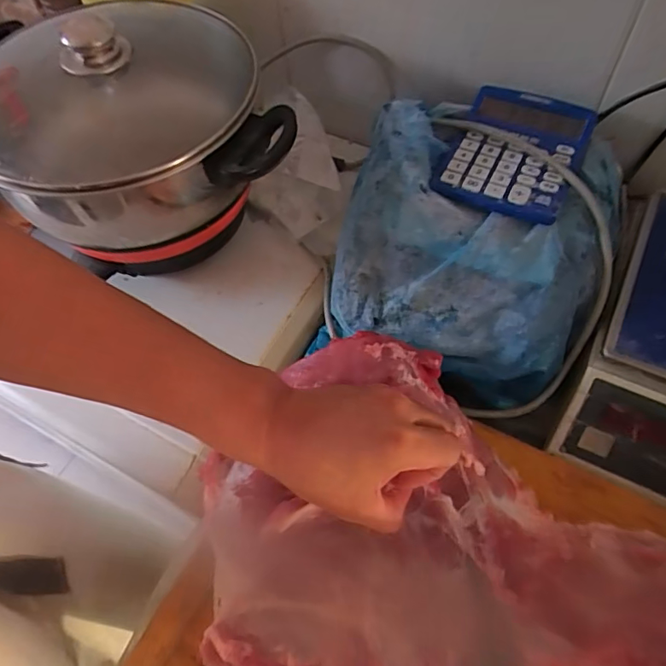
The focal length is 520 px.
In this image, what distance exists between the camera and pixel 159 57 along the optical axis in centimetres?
59.7

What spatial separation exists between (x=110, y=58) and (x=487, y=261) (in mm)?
396

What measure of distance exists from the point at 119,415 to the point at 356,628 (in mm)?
323

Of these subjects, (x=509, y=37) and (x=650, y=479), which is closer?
(x=650, y=479)

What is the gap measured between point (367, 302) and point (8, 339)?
319 mm

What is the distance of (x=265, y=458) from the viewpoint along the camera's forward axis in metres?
0.329

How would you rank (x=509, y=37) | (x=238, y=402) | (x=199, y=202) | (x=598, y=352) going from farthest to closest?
(x=509, y=37)
(x=199, y=202)
(x=598, y=352)
(x=238, y=402)

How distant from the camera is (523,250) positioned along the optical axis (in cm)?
47.2

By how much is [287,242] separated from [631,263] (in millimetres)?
373

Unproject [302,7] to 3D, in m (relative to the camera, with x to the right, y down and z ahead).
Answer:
(-0.038, -0.406, 0.645)

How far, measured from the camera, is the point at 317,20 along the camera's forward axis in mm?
648

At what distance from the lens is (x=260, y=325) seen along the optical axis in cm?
59.2

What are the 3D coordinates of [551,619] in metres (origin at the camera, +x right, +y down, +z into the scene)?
(0.152, 0.200, 0.360)

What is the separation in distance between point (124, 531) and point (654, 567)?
488 mm

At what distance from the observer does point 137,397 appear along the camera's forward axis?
324mm

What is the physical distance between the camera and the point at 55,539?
48.4cm

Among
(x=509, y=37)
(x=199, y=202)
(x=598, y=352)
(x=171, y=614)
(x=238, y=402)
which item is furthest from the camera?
(x=509, y=37)

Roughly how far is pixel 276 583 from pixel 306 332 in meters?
0.277

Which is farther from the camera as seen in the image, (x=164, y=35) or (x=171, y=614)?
(x=164, y=35)

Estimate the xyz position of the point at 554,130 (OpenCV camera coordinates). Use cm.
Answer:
(22.1, -20.2, 51.7)

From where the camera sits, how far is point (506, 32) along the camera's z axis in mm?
659

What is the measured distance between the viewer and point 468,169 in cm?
50.1
